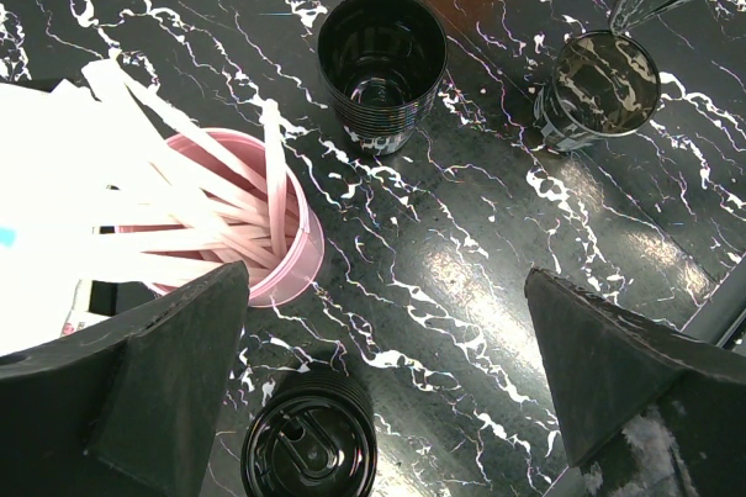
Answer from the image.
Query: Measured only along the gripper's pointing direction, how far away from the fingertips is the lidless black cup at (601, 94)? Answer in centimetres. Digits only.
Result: 27.4
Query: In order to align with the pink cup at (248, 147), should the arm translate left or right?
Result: left
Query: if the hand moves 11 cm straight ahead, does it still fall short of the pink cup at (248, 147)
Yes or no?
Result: yes
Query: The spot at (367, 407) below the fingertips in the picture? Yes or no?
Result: yes
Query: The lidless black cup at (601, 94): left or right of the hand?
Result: right
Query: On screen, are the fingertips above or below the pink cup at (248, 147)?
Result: below
